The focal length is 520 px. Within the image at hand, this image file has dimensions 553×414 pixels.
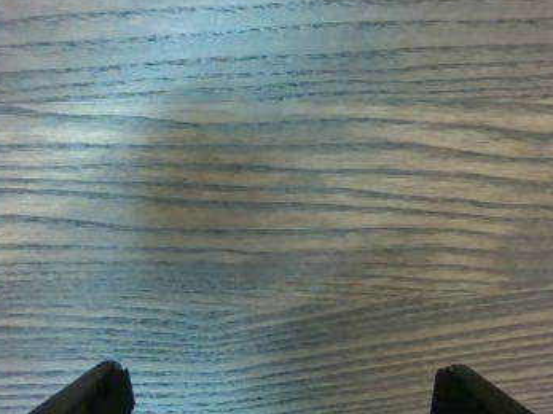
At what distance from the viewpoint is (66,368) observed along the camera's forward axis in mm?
181

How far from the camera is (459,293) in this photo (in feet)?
0.637

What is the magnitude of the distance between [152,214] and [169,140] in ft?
0.084

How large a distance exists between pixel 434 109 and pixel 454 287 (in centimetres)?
6.7

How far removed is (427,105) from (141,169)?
102 mm

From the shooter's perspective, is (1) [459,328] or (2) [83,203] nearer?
(2) [83,203]

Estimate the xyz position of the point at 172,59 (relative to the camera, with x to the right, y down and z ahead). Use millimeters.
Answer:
(-34, -48, 169)

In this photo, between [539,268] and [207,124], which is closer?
[207,124]

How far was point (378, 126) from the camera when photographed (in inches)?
7.11

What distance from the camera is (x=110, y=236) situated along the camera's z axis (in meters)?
0.176

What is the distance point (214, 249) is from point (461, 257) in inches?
3.59

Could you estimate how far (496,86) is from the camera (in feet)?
0.602

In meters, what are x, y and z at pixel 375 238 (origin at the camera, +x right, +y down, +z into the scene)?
(0.036, 0.011, 0.187)

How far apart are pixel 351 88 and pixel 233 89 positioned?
0.040m

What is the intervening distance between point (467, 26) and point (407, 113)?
37mm

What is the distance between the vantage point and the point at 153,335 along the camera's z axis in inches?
7.19

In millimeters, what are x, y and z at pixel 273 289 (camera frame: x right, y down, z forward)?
(-1, 29, 185)

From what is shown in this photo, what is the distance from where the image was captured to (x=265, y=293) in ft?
0.607

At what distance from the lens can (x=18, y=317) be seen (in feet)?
0.578

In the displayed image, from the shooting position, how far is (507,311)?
198mm
